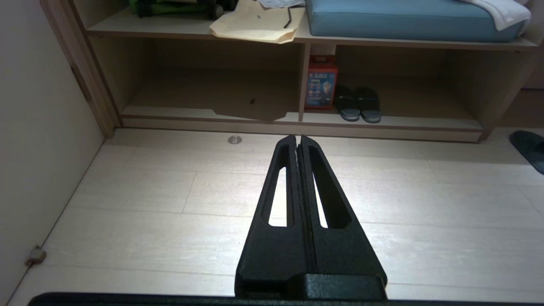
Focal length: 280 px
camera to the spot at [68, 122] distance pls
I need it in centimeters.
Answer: 94.8 cm.
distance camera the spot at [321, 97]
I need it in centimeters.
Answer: 122.6 cm.
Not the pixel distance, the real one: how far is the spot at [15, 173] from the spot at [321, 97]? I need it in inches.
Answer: 42.4 in.
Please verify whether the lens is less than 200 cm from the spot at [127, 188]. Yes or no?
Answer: Yes.
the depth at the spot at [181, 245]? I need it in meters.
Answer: 0.828 m.
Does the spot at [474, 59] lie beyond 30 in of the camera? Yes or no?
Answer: Yes.
